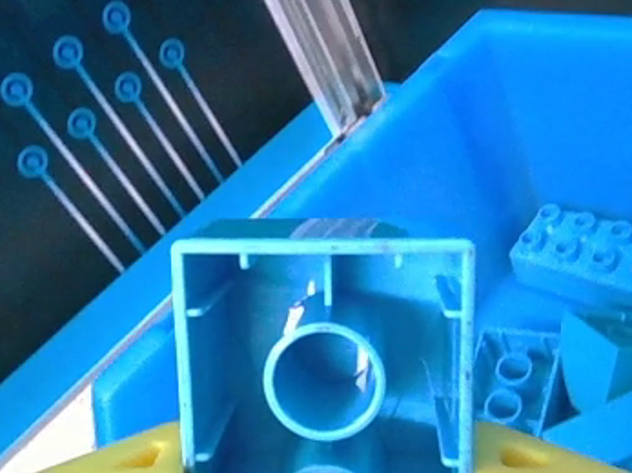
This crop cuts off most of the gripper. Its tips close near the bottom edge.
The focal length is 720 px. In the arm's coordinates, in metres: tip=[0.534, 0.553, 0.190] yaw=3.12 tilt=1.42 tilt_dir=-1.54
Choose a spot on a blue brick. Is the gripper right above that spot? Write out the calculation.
Blue brick: pixel (614, 353)
Spot straight below the gripper: (330, 461)
Gap right in the image ≈ 0.052 m
Gap up in the image ≈ 0.101 m
Image right, in the arm's axes = (cos(yaw), sin(yaw)) = (cos(3.12), sin(3.12)) = (-1.000, 0.022)
Image up, in the arm's axes = (-sin(yaw), cos(yaw)) = (-0.022, -1.000)
Move = gap right × image right + gap up × image up = 0.052 × (-1.000, 0.022) + 0.101 × (-0.022, -1.000) = (-0.054, -0.100) m
New position = tip + move = (0.534, 0.553) + (-0.054, -0.100) = (0.480, 0.453) m
Length of the move = √((-0.054)² + (-0.100)²) = 0.114 m
Lined up (within 0.02 m)? 0.114 ≥ 0.02, so no
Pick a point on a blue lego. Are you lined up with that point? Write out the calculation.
Blue lego: pixel (346, 470)
Spot straight below the gripper: (330, 461)
Gap right in the image ≈ 0.007 m
Gap up in the image ≈ -0.011 m
Image right, in the arm's axes = (cos(yaw), sin(yaw)) = (cos(3.12), sin(3.12)) = (-1.000, 0.022)
Image up, in the arm's axes = (-sin(yaw), cos(yaw)) = (-0.022, -1.000)
Move = gap right × image right + gap up × image up = 0.007 × (-1.000, 0.022) + (-0.011) × (-0.022, -1.000) = (-0.007, 0.011) m
New position = tip + move = (0.534, 0.553) + (-0.007, 0.011) = (0.527, 0.564) m
Length of the move = √((-0.007)² + 0.011²) = 0.013 m
Lined up (within 0.02 m)? 0.013 < 0.02, so yes
